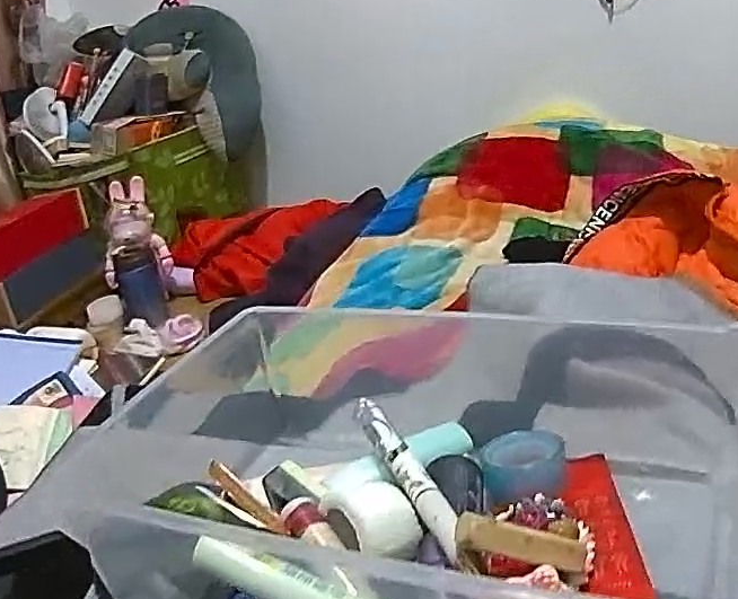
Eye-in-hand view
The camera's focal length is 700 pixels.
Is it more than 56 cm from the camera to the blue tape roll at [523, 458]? no
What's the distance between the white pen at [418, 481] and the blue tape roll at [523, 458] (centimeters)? Around 5.1 cm, point to point.
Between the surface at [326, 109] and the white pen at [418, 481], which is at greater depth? The more distant is the surface at [326, 109].
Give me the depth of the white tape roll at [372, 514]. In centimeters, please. I'd estimate 24.7 cm.
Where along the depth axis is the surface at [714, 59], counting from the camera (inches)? That's 58.5 in.
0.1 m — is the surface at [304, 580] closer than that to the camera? no
